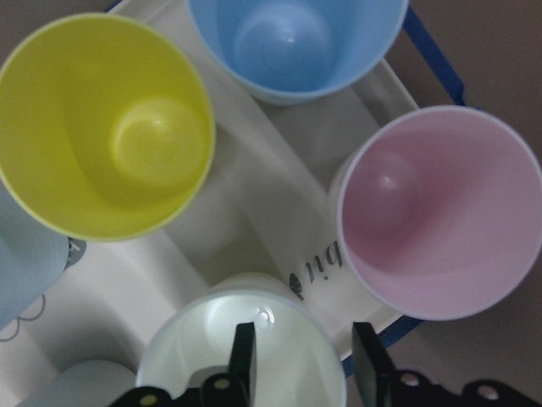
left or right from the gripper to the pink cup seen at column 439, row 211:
right
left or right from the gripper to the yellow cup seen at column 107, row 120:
left
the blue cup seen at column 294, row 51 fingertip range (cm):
14.8
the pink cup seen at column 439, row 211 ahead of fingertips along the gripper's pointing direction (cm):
4.2
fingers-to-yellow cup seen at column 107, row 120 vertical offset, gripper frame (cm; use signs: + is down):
-9.5
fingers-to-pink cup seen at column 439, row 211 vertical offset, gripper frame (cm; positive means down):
-5.0
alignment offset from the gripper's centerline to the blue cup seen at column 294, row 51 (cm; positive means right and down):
(-0.2, -13.3)
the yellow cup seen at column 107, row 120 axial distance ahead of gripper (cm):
4.9
